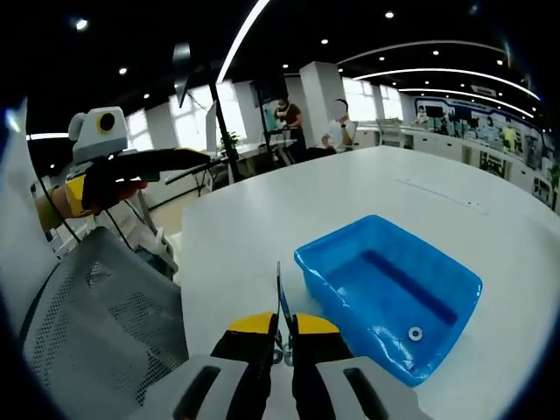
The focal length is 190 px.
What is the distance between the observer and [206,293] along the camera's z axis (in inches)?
8.84

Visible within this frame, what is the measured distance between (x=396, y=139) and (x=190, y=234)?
2961 millimetres

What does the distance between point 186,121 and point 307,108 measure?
2991 mm

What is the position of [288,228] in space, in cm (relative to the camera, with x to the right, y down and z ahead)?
(1.1, 0.8, 33.2)

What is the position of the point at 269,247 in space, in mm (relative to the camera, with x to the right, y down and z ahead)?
(-21, 36, 293)

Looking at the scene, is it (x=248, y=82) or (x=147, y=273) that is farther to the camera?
(x=248, y=82)

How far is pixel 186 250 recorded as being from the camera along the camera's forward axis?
1.084ft

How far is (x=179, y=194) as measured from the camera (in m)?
3.774

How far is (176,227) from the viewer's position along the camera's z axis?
7.874 ft

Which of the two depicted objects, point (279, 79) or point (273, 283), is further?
point (279, 79)

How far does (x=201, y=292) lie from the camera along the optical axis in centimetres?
22.6

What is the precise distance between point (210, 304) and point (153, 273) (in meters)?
0.101

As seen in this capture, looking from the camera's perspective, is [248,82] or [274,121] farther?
[248,82]

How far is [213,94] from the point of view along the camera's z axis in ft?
2.213

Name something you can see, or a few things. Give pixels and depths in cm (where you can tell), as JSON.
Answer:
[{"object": "tweezers", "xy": [282, 298]}, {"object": "container", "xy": [389, 293], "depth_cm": 16.6}]

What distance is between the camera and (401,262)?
18.3cm

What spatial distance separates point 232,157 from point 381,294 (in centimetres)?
84.8

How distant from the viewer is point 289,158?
90.62 inches
